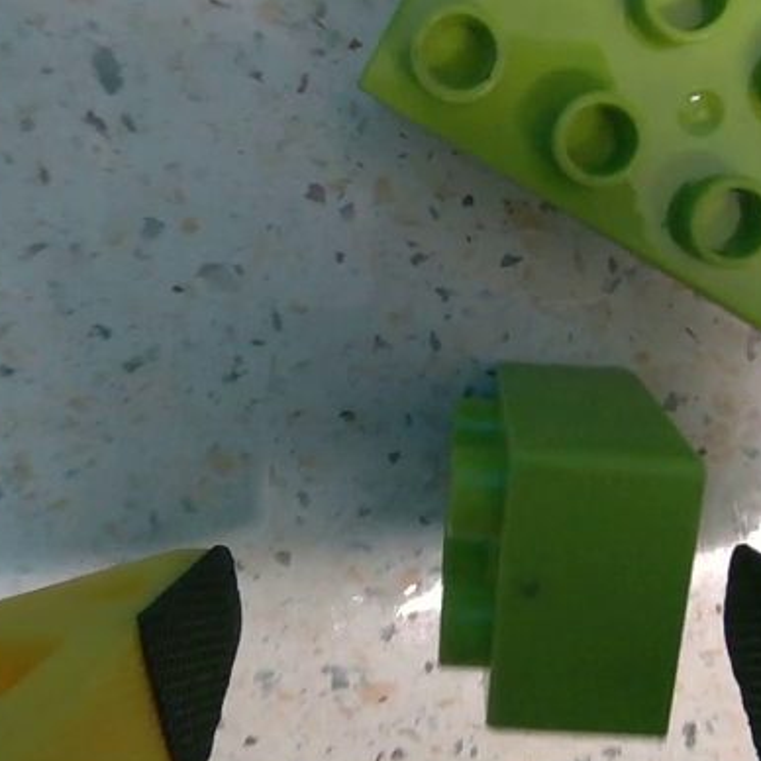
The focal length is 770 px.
> If the long lime brick near (699, 116) and the short lime brick near (571, 577) got mixed up and traded places, where would the long lime brick near (699, 116) sit relative to the short lime brick near (571, 577) afterward, right or left? Format: JSON
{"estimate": "left"}
> The short lime brick near (571, 577) lands on which side, left or right, if the image is flipped top-to-bottom? Format: JSON
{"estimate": "right"}
> Taking x to grow rightward, would the offset dx = x_centre - x_object for the long lime brick near (699, 116) be negative or positive? Format: JSON
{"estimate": "negative"}
> In a NumPy image array indexed as img[row, col] with row 0 at the top, is the row index of the short lime brick near (571, 577) smaller than that of the long lime brick near (699, 116)? Format: JSON
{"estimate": "no"}
